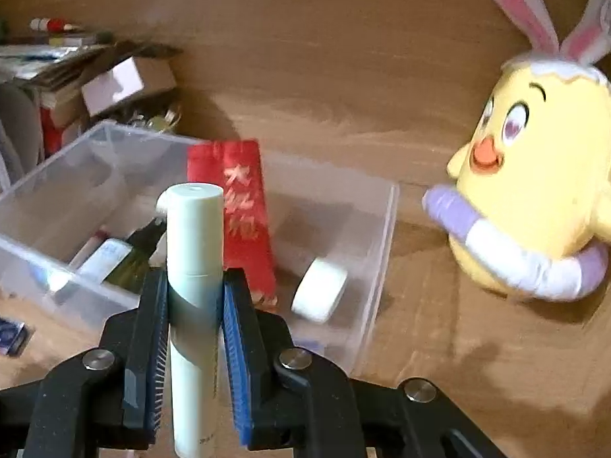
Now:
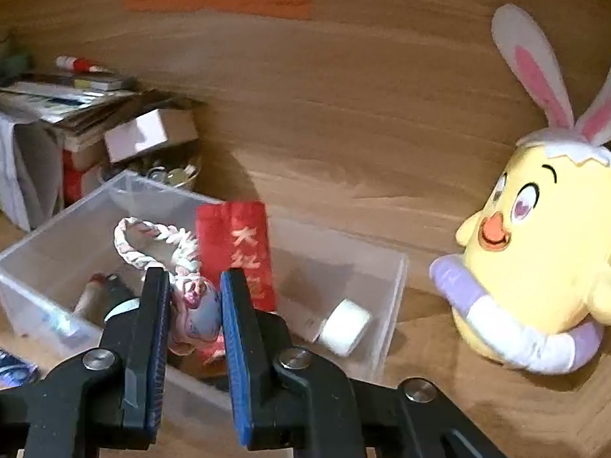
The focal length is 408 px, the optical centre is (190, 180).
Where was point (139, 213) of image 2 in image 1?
[122, 163]
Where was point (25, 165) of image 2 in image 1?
[3, 126]
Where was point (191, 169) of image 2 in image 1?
[171, 116]
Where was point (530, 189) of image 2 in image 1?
[520, 108]
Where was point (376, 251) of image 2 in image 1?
[365, 180]
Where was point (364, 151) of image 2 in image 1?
[346, 86]
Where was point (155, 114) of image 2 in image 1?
[130, 64]
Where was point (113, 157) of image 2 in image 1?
[92, 111]
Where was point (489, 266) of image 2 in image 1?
[483, 190]
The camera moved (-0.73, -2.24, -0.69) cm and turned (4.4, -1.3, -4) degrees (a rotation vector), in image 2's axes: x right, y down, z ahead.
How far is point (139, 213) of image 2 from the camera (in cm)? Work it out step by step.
Same point in image 1: (122, 163)
Lens distortion: small
With the camera's turn undone = (122, 163) rotated by (-4.4, 1.3, 4) degrees = (132, 190)
Parallax in y = 190 - 213 = -23 px
Pixels from centre = 190 - 180 = 10 px
Depth = (focal length * move down - pixels from centre * move ahead) / parallax = (408 * (-2.24) - 10 * (-0.69)) / (-23) = (-913.92 - (-6.9)) / (-23) = -907.02 / (-23) = 39.4 cm
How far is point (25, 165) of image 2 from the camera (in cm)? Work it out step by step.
Same point in image 1: (3, 126)
Lens distortion: too large to triangulate
Depth by eye: about 38.8 cm
